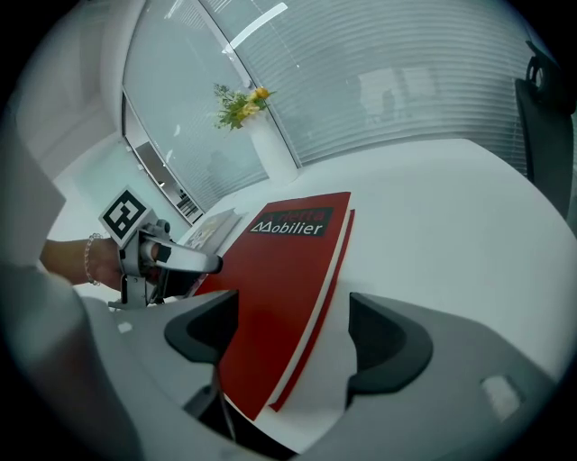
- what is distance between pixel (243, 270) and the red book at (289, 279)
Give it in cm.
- 6.7 cm
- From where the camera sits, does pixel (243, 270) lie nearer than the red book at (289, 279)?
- nope
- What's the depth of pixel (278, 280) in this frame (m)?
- 0.126 m
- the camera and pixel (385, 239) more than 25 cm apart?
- nope
